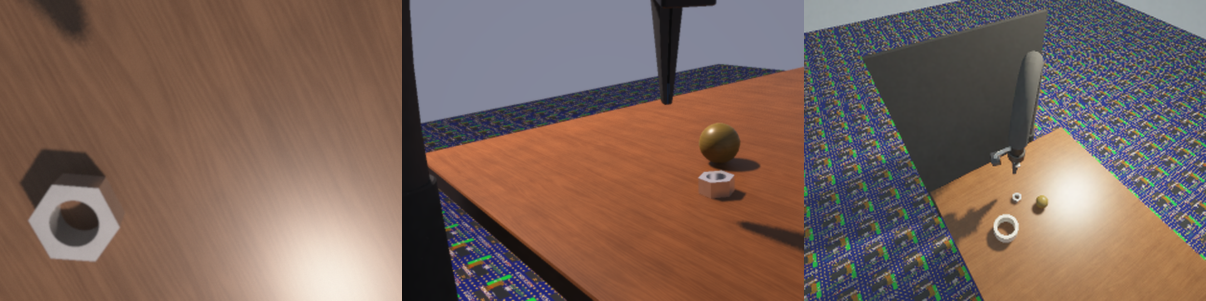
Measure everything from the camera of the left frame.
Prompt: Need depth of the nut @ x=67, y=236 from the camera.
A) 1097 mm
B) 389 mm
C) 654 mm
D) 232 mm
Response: D) 232 mm

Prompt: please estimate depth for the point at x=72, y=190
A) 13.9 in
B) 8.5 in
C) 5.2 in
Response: B) 8.5 in

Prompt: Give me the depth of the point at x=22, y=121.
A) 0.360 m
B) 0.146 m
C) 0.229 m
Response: C) 0.229 m

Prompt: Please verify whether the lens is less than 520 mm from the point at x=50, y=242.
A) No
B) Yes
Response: B) Yes

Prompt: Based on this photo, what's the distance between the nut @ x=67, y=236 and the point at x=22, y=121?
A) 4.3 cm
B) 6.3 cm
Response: B) 6.3 cm

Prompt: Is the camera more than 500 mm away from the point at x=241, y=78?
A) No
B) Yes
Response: A) No

